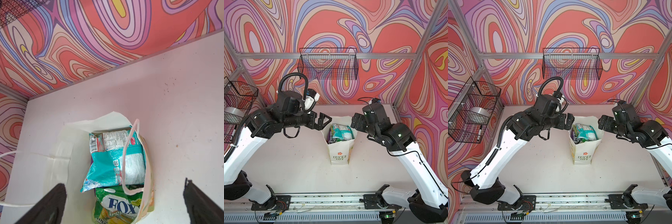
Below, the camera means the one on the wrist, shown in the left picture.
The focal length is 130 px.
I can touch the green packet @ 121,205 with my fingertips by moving 0.006 metres left, 0.174 metres down and 0.094 metres forward.
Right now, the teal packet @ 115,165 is 0.208 metres from the gripper tips.
